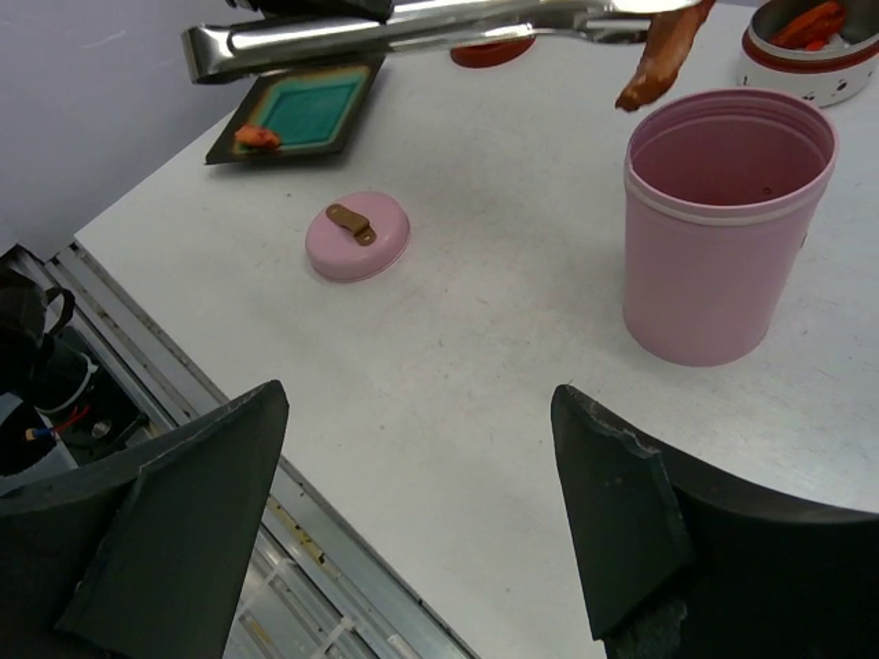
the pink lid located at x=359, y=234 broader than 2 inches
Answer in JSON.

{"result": true}

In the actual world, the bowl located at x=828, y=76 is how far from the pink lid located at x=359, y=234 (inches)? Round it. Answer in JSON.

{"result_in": 17}

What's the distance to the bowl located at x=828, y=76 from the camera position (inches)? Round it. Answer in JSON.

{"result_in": 18}

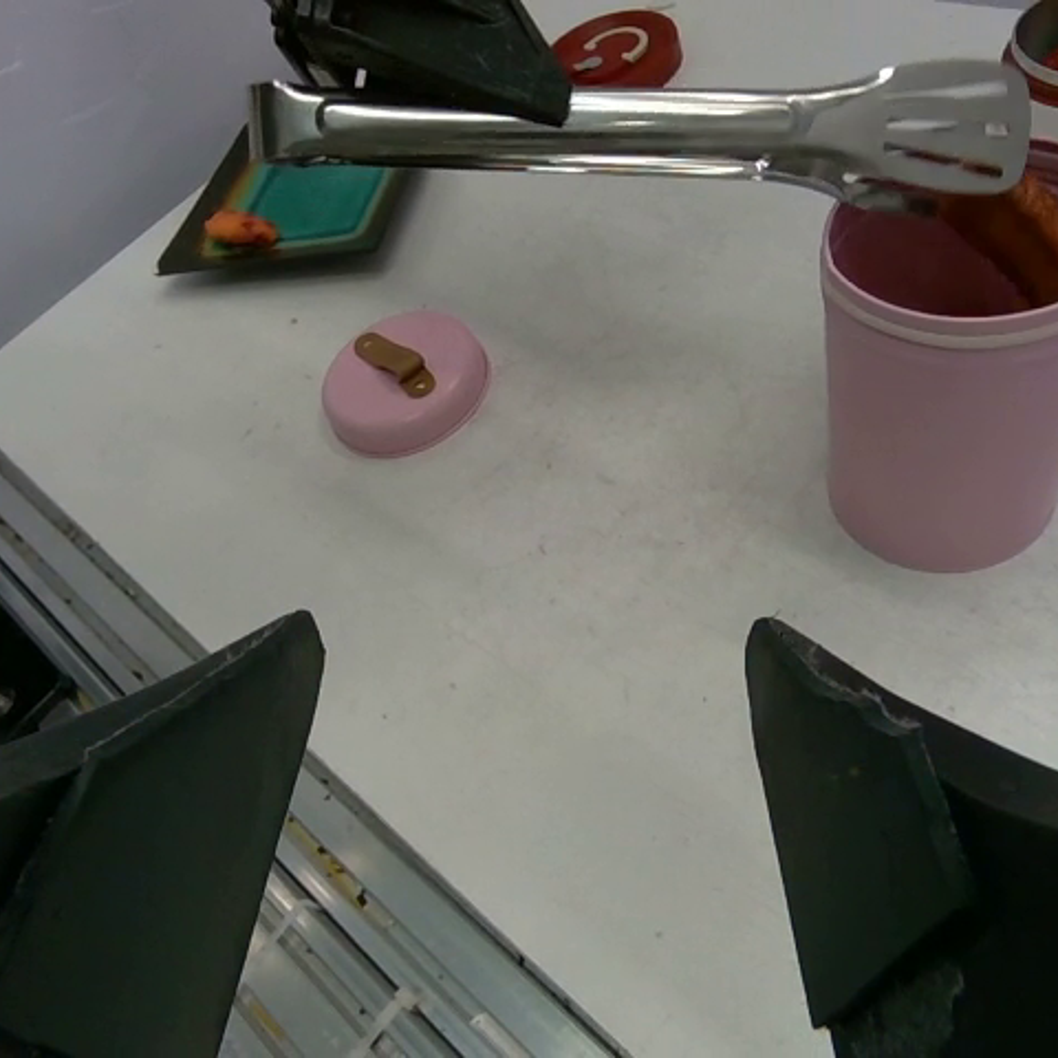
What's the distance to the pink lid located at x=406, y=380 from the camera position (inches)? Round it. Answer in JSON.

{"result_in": 21}

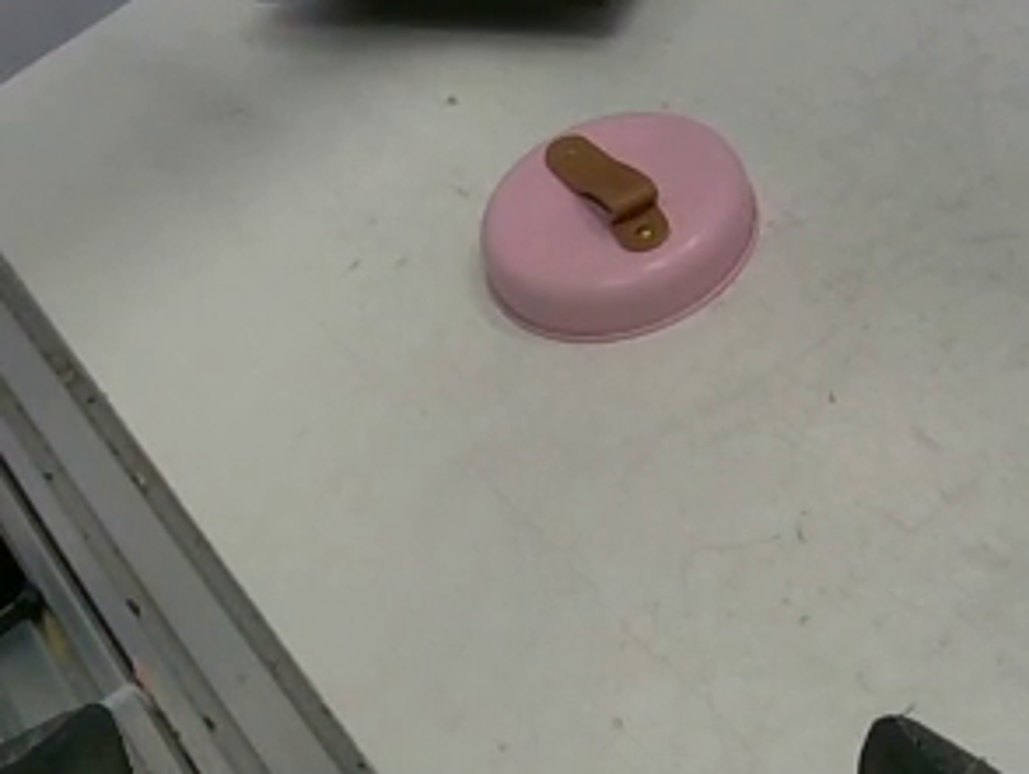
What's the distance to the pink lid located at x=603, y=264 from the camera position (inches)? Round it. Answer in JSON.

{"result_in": 20}

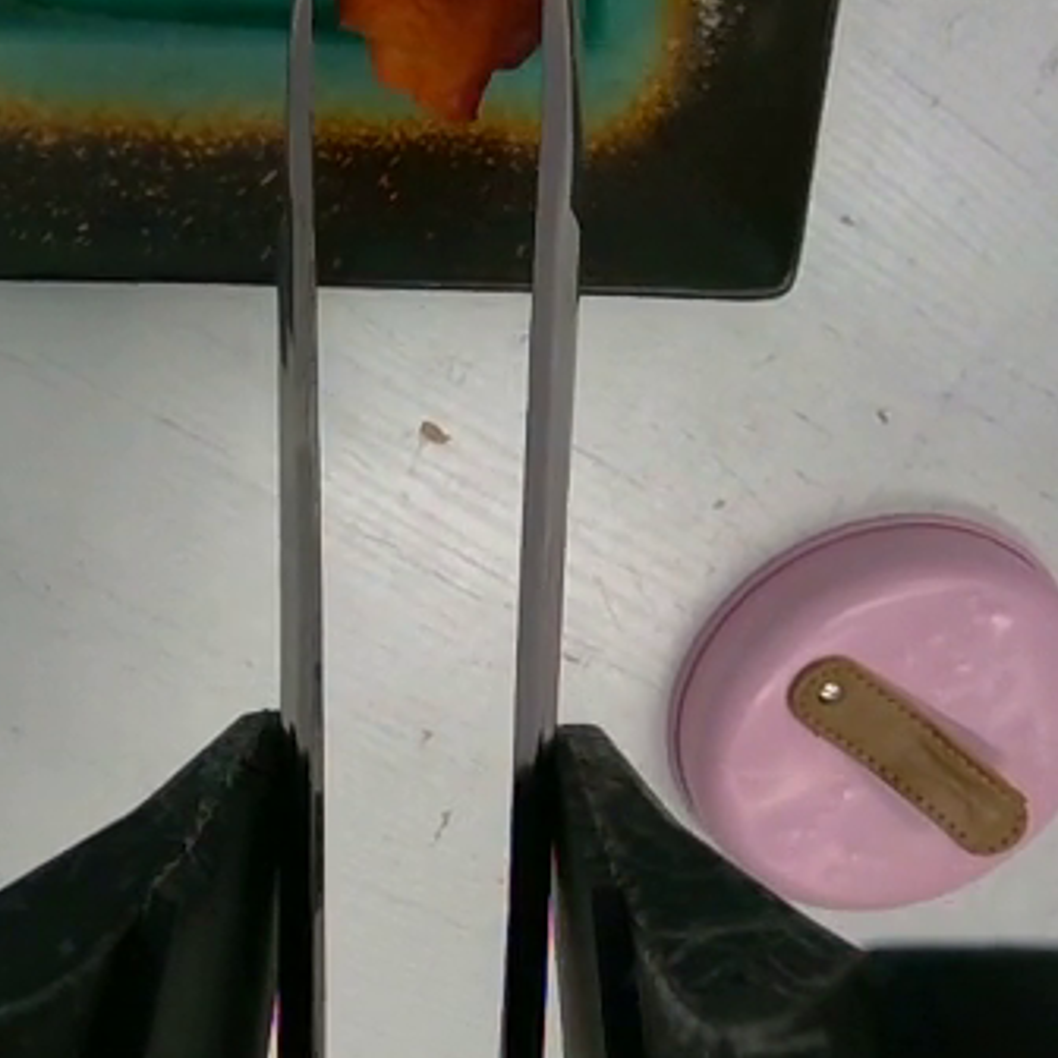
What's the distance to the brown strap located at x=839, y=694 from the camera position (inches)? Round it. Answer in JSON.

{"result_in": 12}

